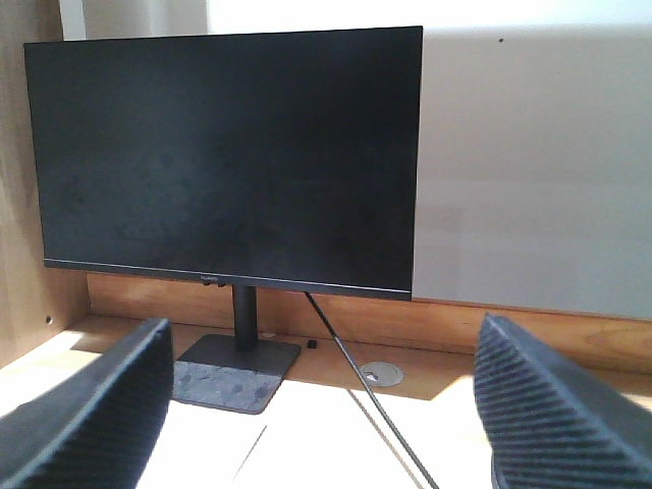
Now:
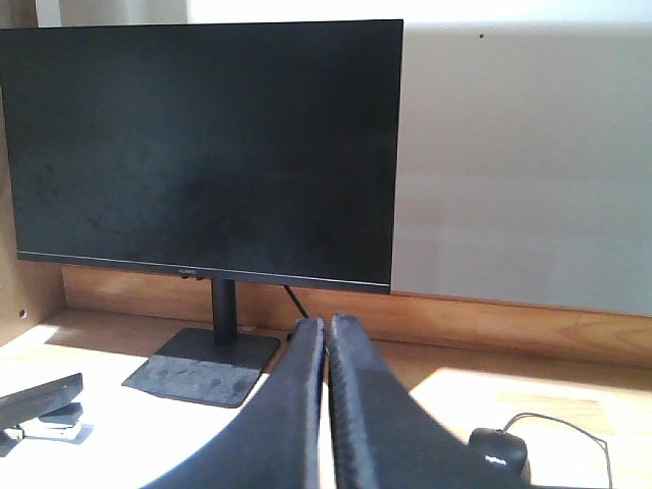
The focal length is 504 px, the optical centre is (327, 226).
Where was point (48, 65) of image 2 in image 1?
[74, 77]
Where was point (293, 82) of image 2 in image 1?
[313, 90]
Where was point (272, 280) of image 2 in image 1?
[293, 287]
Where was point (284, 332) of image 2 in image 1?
[305, 339]
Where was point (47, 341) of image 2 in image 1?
[72, 347]
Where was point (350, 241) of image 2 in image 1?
[371, 248]
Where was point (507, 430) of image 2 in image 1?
hidden
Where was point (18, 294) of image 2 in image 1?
[45, 301]
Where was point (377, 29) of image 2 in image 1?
[396, 36]
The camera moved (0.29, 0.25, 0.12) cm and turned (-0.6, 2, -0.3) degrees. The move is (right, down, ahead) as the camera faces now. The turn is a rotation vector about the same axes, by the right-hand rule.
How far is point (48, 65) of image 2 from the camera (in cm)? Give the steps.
In image 1: (74, 77)
Lens distortion: small
Without the rotation = (74, 77) rotated by (0.6, -2, 0.3) degrees = (52, 67)
Shift in x = 52 − 48 = 4 px, too small to triangulate
Depth ≈ 65.7 cm
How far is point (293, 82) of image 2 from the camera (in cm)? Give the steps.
In image 1: (313, 90)
Lens distortion: small
Without the rotation = (313, 90) rotated by (0.6, -2, 0.3) degrees = (296, 84)
Shift in x = 296 − 293 = 3 px, too small to triangulate
Depth ≈ 59.5 cm
